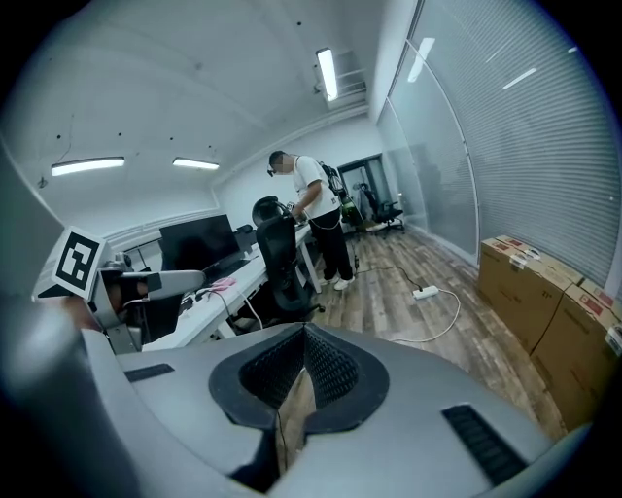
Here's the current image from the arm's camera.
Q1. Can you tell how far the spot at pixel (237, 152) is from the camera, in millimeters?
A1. 3380

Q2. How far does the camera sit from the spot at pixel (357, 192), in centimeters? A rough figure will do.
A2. 289

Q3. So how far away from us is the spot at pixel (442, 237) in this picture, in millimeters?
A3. 1601

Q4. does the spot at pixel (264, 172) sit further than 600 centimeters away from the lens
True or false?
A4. false

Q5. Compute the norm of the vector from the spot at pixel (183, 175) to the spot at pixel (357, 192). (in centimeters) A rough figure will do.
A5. 446

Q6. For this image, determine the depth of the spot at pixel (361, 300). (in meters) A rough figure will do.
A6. 1.38

